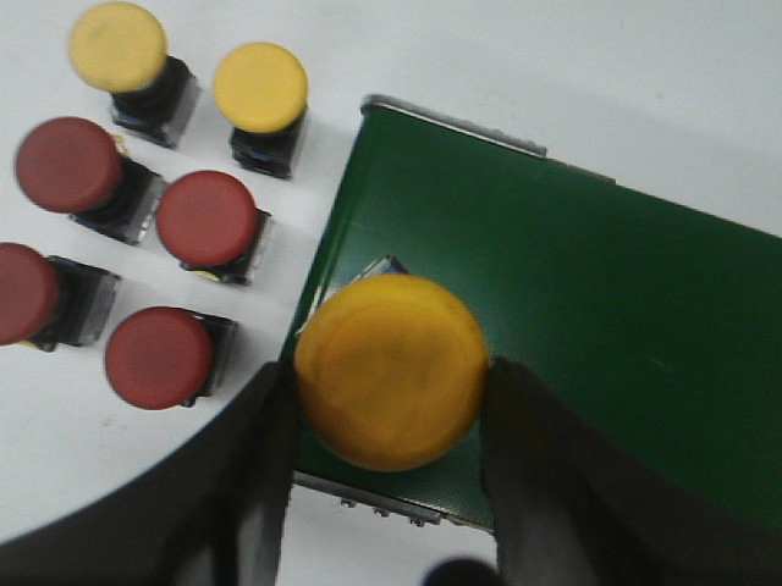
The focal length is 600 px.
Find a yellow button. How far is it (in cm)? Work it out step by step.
Pixel: (259, 78)
Edge pixels: (214, 87), (307, 87)
Apparent size = 307 - 214 = 93 px
Actual size ≈ 3.7 cm
Depth = focal length * actual size / apparent size = 600 * 3.7 / 93 = 23.9 cm
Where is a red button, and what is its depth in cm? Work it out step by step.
Pixel: (69, 165)
Edge pixels: (68, 117), (68, 211)
Apparent size = 211 - 117 = 94 px
Actual size ≈ 3.7 cm
Depth = focal length * actual size / apparent size = 600 * 3.7 / 94 = 23.6 cm
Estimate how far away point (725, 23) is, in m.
0.353
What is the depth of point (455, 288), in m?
0.245
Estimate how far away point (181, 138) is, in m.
0.311
